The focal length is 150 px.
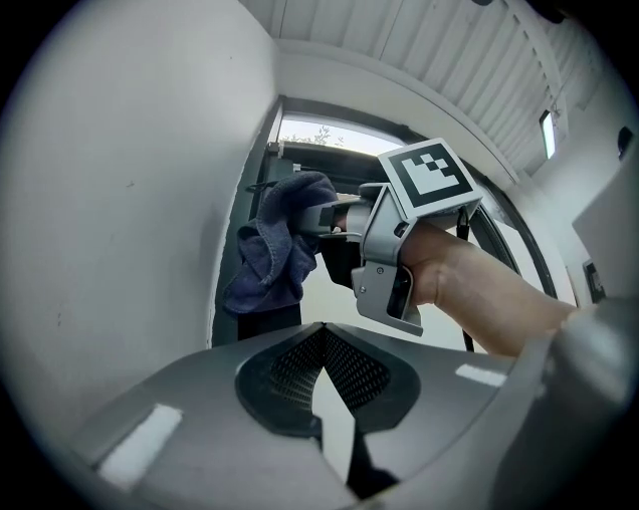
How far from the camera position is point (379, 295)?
0.394 ft

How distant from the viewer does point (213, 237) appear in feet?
0.506

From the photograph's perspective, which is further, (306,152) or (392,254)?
(306,152)

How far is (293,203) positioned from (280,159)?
21.4 centimetres

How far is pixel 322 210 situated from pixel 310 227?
2.1 centimetres

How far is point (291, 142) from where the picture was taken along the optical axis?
29.1 cm

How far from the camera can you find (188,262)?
0.110 meters

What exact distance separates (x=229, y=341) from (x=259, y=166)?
11.27 inches

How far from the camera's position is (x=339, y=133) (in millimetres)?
914

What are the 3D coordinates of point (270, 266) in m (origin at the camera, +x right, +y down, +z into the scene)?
(-0.048, 0.011, 0.146)

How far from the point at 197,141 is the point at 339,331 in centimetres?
20.7

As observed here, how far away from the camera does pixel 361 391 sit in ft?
0.215

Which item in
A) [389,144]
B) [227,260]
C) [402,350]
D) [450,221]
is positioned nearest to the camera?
[402,350]

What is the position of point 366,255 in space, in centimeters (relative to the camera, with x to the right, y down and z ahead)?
(3.7, 0.0, 11.7)

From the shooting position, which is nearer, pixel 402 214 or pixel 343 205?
pixel 402 214

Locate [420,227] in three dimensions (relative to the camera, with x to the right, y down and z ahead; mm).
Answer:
(82, -22, 109)

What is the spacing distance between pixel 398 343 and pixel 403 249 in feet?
0.235

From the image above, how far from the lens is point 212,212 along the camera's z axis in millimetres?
151

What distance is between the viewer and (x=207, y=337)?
119 millimetres

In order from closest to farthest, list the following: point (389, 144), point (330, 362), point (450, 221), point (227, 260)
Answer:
point (330, 362) < point (450, 221) < point (227, 260) < point (389, 144)

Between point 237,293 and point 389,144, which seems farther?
point 389,144

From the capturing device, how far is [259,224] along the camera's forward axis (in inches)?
5.69

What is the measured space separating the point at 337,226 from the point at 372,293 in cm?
7.0
